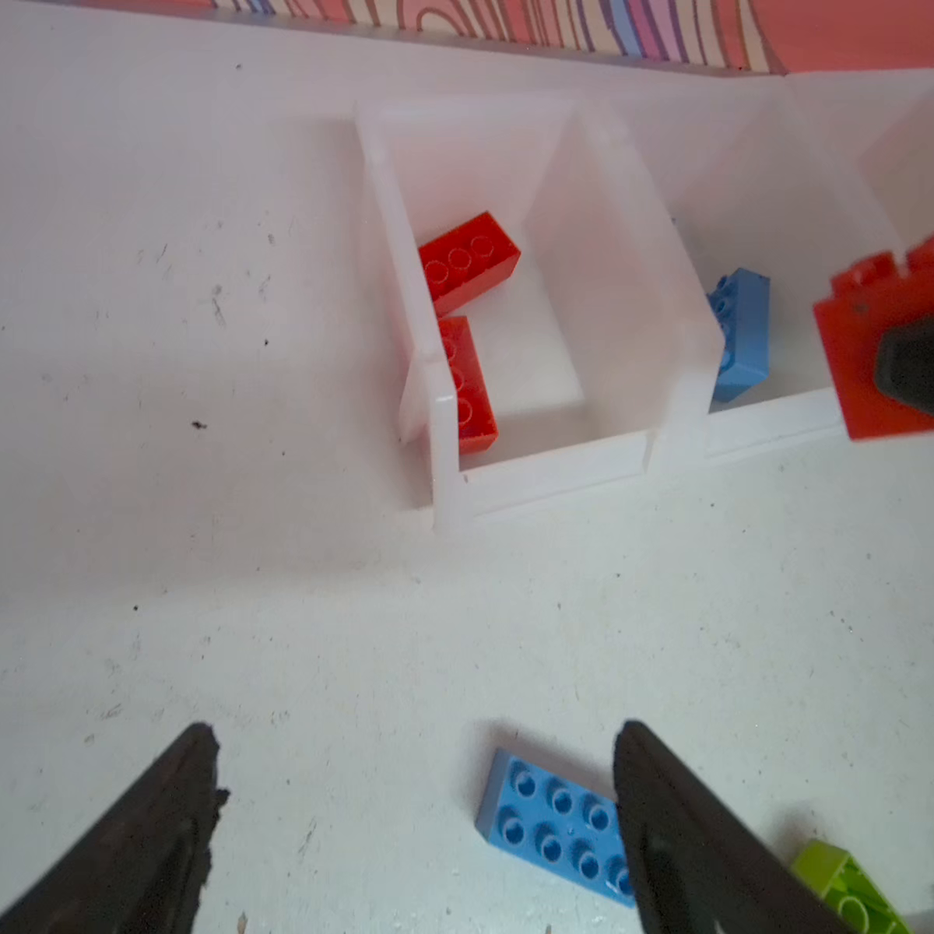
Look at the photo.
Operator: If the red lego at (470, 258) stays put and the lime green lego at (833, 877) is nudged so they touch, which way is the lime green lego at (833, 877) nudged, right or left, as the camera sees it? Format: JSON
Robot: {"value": "left"}
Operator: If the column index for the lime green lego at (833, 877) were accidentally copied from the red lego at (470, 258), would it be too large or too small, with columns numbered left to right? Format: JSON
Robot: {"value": "too small"}
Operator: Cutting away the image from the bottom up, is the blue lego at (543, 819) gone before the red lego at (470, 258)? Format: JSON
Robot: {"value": "yes"}
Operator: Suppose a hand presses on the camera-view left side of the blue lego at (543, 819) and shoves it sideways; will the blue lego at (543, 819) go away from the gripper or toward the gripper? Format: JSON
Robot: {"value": "away from the gripper"}
